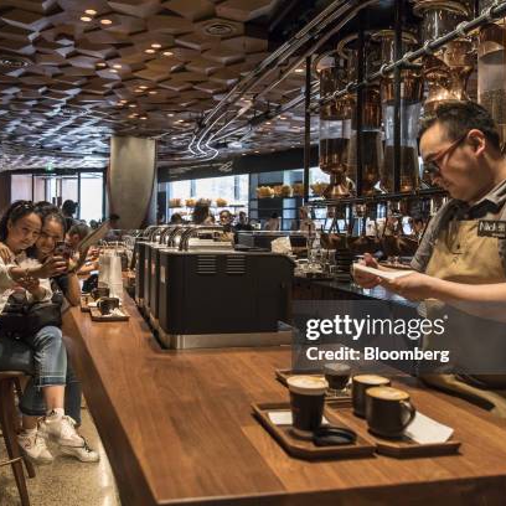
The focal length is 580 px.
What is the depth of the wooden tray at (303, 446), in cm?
100.6
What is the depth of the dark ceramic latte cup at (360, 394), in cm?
120.6
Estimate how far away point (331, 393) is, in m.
1.521
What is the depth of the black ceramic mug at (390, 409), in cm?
106.5
